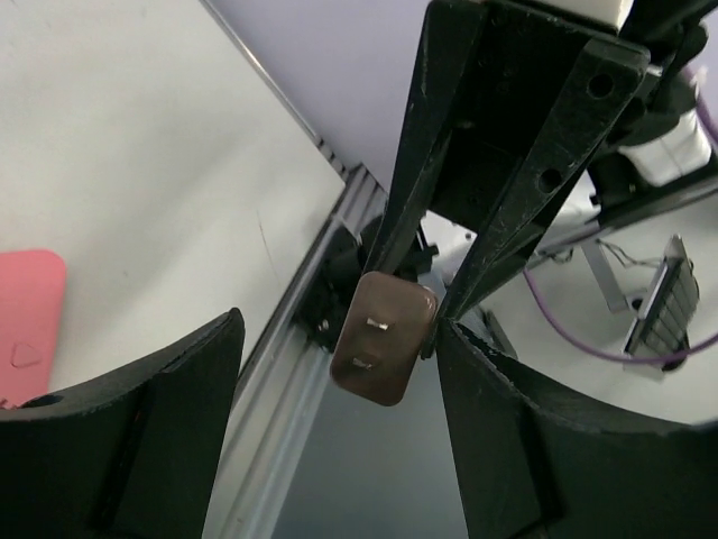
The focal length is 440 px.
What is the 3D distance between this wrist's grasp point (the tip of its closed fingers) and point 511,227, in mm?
71

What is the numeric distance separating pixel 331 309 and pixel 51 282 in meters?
0.321

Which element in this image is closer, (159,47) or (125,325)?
(125,325)

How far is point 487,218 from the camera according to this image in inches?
6.45

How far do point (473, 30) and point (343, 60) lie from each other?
1.949ft

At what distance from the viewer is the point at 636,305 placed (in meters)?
0.765

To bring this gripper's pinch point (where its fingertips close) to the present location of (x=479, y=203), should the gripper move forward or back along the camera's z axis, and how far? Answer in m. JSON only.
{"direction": "forward", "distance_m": 0.023}

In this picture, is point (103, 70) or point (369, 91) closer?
point (103, 70)

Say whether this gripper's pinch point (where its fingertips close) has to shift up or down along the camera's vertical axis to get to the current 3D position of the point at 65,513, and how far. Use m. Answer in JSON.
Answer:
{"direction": "down", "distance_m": 0.018}

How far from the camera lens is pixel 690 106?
0.253 metres

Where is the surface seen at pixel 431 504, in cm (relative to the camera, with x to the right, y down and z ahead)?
(9.8, 30.8, 57.9)

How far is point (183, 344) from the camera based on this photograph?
11.1 centimetres

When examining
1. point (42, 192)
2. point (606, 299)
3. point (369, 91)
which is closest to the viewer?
point (42, 192)

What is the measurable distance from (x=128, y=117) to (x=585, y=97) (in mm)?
435

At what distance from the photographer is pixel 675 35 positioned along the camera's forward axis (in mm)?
206

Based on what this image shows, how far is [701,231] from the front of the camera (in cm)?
79.9

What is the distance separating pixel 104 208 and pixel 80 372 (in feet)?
0.474

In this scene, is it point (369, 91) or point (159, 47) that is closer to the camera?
point (159, 47)

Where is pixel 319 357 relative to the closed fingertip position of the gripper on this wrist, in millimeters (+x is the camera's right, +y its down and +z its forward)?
(-39, 82, 367)

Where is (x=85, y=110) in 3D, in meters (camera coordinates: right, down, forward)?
(-0.250, -0.149, 0.400)

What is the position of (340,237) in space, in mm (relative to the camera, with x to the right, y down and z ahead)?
(-24, -50, 638)

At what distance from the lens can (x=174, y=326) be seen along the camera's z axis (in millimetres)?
390

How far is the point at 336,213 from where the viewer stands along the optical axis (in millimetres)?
666

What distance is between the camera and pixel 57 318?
27.9cm

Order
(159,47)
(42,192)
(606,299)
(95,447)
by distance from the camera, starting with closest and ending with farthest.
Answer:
(95,447), (42,192), (159,47), (606,299)

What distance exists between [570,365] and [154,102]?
0.999 meters

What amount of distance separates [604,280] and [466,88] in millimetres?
756
